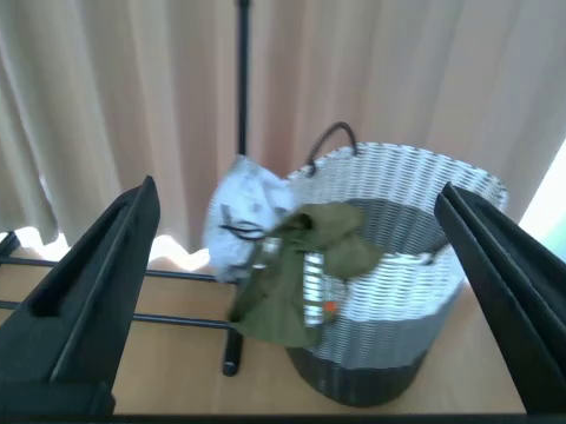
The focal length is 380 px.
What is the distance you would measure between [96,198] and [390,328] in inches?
33.97

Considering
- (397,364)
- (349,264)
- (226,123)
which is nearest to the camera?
(349,264)

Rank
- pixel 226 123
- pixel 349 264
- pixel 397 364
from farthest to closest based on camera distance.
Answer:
pixel 226 123 > pixel 397 364 > pixel 349 264

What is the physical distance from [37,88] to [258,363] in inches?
32.14

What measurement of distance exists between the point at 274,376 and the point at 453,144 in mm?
768

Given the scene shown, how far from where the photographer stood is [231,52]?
86.9 centimetres

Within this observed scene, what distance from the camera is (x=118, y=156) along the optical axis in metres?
1.007

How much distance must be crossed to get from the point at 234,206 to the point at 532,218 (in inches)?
36.07

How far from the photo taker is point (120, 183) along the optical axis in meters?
1.061

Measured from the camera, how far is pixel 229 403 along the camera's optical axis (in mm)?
786

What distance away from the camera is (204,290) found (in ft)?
3.298

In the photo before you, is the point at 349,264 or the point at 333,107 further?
the point at 333,107

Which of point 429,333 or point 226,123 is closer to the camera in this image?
point 429,333

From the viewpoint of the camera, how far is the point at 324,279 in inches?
21.81

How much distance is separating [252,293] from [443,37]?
73.5 centimetres

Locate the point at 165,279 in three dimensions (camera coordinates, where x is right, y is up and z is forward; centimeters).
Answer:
(-31.7, -18.3, 102.6)

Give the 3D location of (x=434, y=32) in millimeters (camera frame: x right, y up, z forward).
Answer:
(345, 410, 880)

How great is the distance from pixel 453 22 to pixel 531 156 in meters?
0.411

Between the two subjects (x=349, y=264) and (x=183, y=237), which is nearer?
(x=349, y=264)

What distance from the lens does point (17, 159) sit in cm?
96.9

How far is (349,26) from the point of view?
86.0 centimetres

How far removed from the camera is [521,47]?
2.996 ft

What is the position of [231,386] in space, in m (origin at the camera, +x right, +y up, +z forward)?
(-0.110, -0.374, 0.813)
